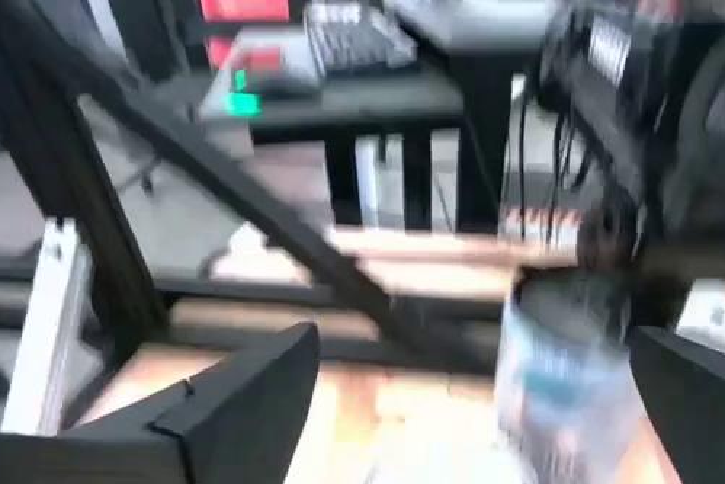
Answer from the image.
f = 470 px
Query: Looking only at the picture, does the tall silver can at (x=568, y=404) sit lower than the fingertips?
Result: Yes
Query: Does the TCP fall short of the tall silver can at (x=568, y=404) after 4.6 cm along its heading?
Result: No
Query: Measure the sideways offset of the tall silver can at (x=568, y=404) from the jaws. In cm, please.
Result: 3.3 to the right
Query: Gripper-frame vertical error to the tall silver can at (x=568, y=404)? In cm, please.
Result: 4.2 down
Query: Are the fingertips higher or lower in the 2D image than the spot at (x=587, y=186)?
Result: Lower
